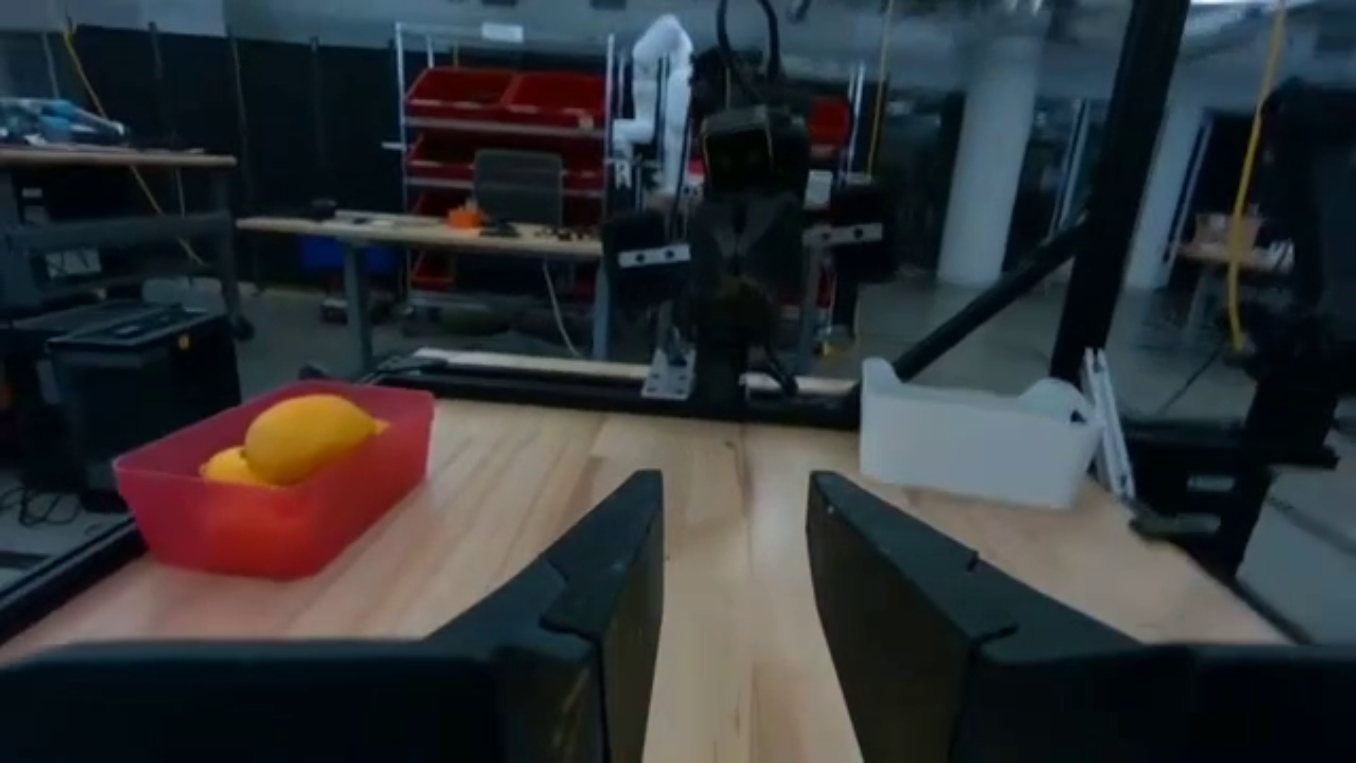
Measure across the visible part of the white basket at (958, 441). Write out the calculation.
Real span ≈ 18.4 cm
Opposite edges: (863, 421), (1094, 449)
Span in pixels = sqrt((1094 - 863)^2 + (449 - 421)^2) = 233 px
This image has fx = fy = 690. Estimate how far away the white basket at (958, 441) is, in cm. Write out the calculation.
Depth = focal length * real span / span in pixels = 690 * 18.4 / 233 = 54.5 cm
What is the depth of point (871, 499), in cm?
9.4
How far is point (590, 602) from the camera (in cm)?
6.5
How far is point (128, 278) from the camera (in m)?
3.169
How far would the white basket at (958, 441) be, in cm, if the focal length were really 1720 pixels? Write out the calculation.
Depth = focal length * real span / span in pixels = 1720 * 18.4 / 233 = 135.8 cm
